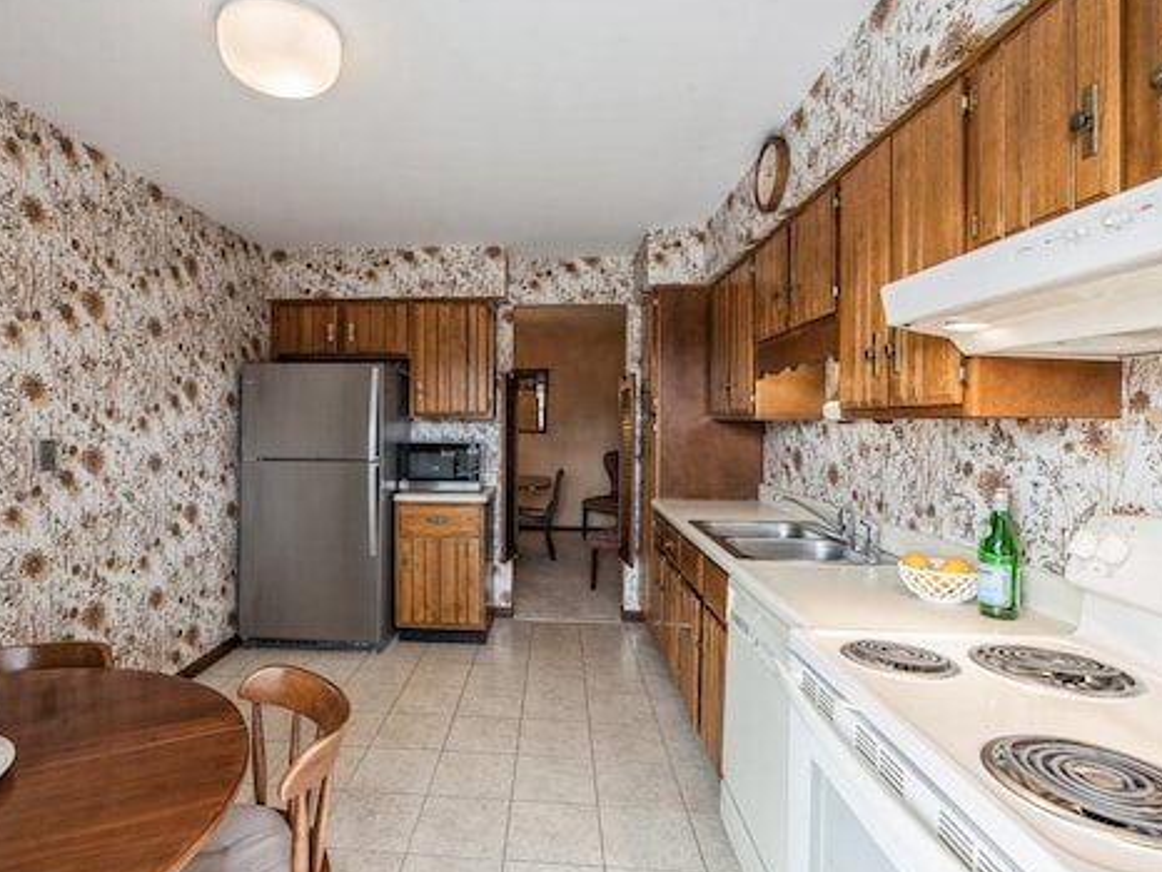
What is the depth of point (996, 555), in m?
1.51
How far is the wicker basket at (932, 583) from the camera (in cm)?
160.8
